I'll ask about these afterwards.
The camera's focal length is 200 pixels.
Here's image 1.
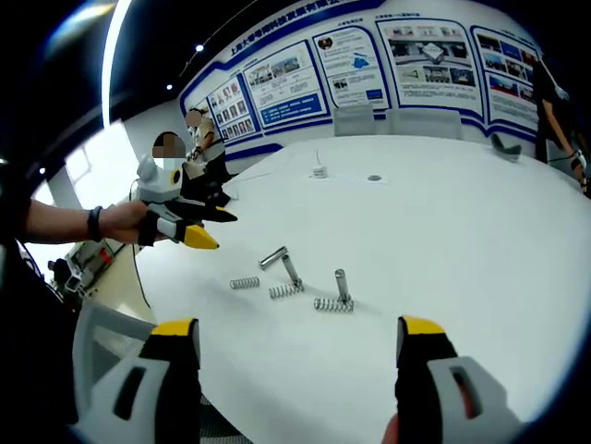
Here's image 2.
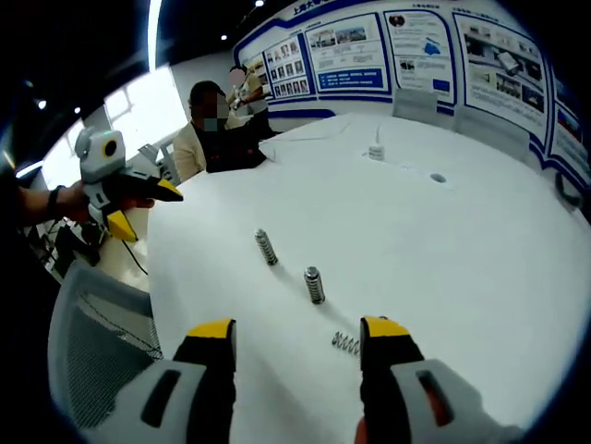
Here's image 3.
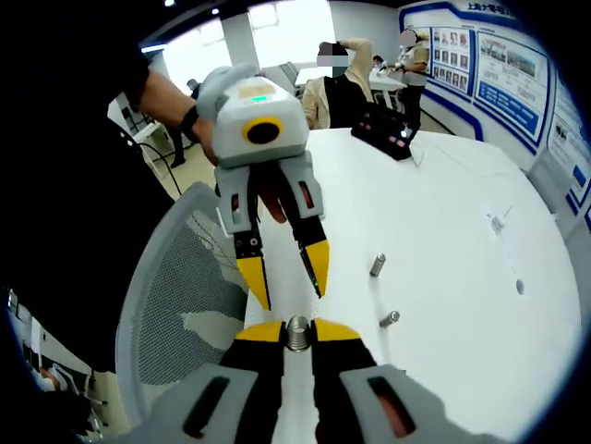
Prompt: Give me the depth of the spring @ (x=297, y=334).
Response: The z-distance from the camera to the spring @ (x=297, y=334) is 0.099 metres.

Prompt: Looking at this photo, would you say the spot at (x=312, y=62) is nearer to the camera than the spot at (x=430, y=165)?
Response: nope

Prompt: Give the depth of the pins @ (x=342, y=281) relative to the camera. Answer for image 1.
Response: Seen from the camera, the pins @ (x=342, y=281) lies at a depth of 0.214 metres.

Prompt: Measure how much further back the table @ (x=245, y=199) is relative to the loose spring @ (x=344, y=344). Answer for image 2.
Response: Compared with the loose spring @ (x=344, y=344), the table @ (x=245, y=199) is farther from the lens by 0.252 metres.

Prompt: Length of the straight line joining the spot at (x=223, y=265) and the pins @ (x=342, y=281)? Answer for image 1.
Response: As the crow flies, the spot at (x=223, y=265) to the pins @ (x=342, y=281) is 0.263 metres.

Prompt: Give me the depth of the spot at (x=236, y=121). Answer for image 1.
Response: The spot at (x=236, y=121) lies at roughly 2.920 metres from the camera.

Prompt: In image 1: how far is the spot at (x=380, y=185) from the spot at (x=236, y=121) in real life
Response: The spot at (x=236, y=121) and the spot at (x=380, y=185) are 3.312 metres apart.

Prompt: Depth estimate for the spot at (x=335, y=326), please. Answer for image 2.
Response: Relative to the camera, the spot at (x=335, y=326) sits at a depth of 0.186 metres.

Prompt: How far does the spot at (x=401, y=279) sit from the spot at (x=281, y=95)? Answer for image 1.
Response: Going straight from the spot at (x=281, y=95) to the spot at (x=401, y=279) covers 2.725 metres.

